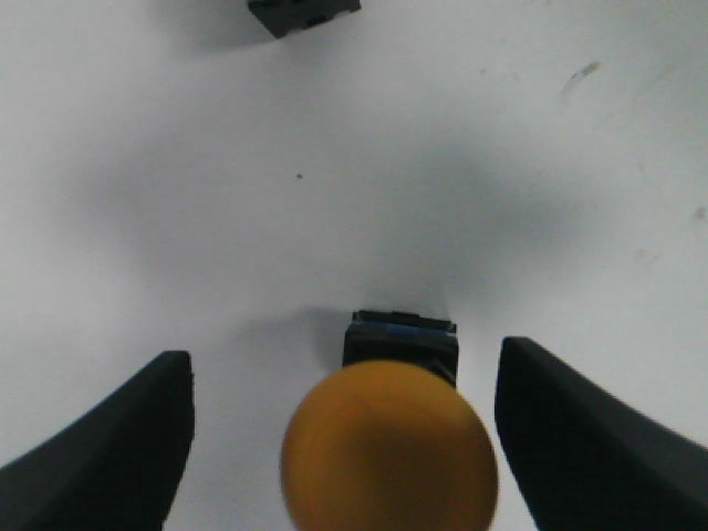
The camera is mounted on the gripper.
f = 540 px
Looking at this photo, what's the depth of the spot at (560, 406)? Roughly is fine.
Answer:
It's about 9 centimetres away.
Looking at this photo, what's the depth of the spot at (428, 127)? Roughly is fine.
Answer:
It's about 17 centimetres away.
Looking at this photo, what's the depth of the spot at (677, 184)? Roughly is fine.
Answer:
It's about 16 centimetres away.
Looking at this photo, what's the depth of the spot at (516, 185)? Roughly is fine.
Answer:
It's about 17 centimetres away.
Looking at this photo, what's the depth of the spot at (360, 202)? Roughly is fine.
Answer:
It's about 18 centimetres away.
Looking at this photo, what's the depth of the spot at (144, 403)? Roughly is fine.
Answer:
It's about 9 centimetres away.
